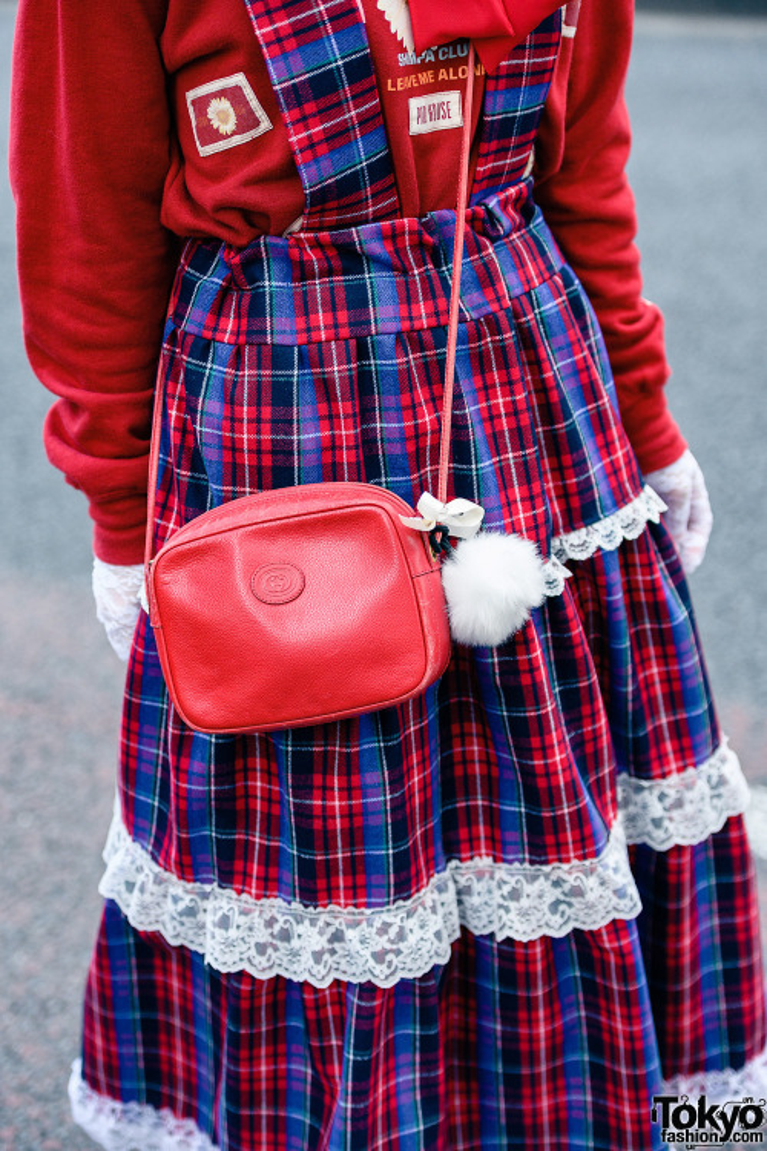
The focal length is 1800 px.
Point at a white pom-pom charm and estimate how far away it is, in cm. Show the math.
Position in the image: (491, 587)
Edges: (467, 642), (516, 536)
Apparent size = √((516 − 467)² + (642 − 536)²) = 117 px
Actual size ≈ 8.4 cm
Distance = focal length × actual size / apparent size = 1800 × 8.4 / 117 = 129.2 cm
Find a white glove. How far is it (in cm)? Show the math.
Position in the image: (684, 508)
Edges: (683, 451), (695, 568)
Apparent size = √((695 − 683)² + (568 − 451)²) = 118 px
Actual size ≈ 10.4 cm
Distance = focal length × actual size / apparent size = 1800 × 10.4 / 118 = 158.6 cm
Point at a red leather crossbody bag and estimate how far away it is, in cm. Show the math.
Position in the image: (302, 588)
Edges: (215, 731), (473, 54)
Apparent size = √((473 − 215)² + (731 − 54)²) = 724 px
Actual size ≈ 51.6 cm
Distance = focal length × actual size / apparent size = 1800 × 51.6 / 724 = 128.3 cm
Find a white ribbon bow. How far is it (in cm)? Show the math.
Position in the image: (448, 516)
Edges: (401, 516), (482, 519)
Apparent size = √((482 − 401)² + (519 − 516)²) = 81 px
Actual size ≈ 5.9 cm
Distance = focal length × actual size / apparent size = 1800 × 5.9 / 81 = 131.1 cm
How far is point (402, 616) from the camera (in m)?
1.28
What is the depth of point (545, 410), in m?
1.41
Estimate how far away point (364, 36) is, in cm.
128.0
